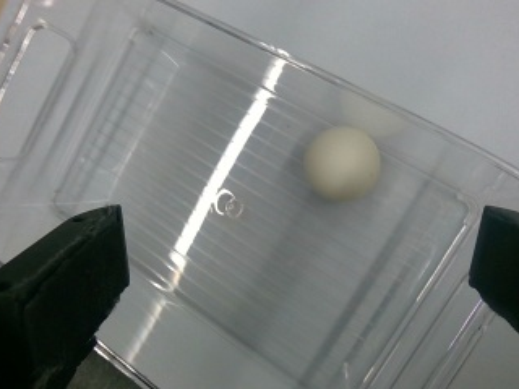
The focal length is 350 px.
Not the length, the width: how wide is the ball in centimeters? Approx. 4.3 cm
